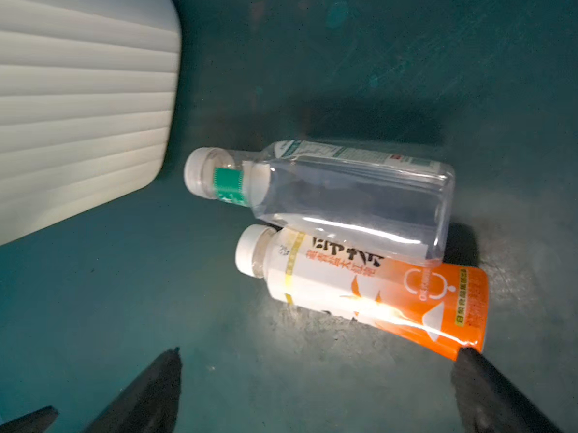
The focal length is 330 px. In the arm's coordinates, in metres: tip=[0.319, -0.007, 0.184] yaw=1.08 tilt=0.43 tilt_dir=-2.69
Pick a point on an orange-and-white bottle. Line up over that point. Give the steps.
Orange-and-white bottle: at (424, 303)
Where the gripper would land: (376, 239)
Error right in the picture ≈ 0.031 m
Error up in the picture ≈ -0.037 m
Picture right, in the arm's axes = (cos(yaw), sin(yaw)) = (cos(1.08), sin(1.08)) = (0.471, 0.882)
Picture up, in the arm's axes = (-sin(yaw), cos(yaw)) = (-0.882, 0.471)
Move = error right × picture right + error up × picture up = 0.031 × (0.471, 0.882) + (-0.037) × (-0.882, 0.471) = (0.047, 0.010) m
New position = tip + move = (0.319, -0.007) + (0.047, 0.010) = (0.366, 0.003) m
Distance to move = √(0.047² + 0.010²) = 0.048 m
Lined up already (within 0.02 m)? 0.048 ≥ 0.02, so no
